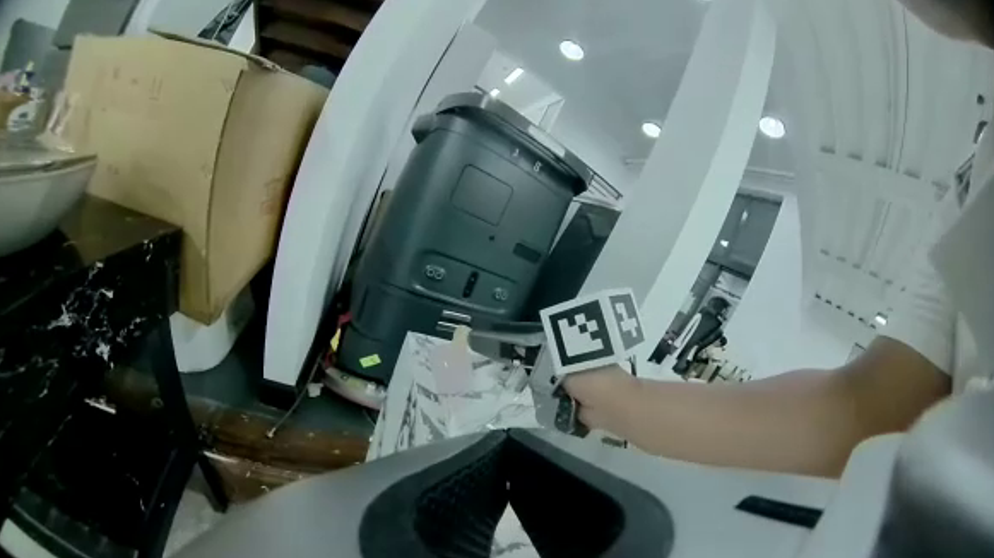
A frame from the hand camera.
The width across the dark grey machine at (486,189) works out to 52.1 cm.
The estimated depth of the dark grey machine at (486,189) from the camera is 68.0 cm.
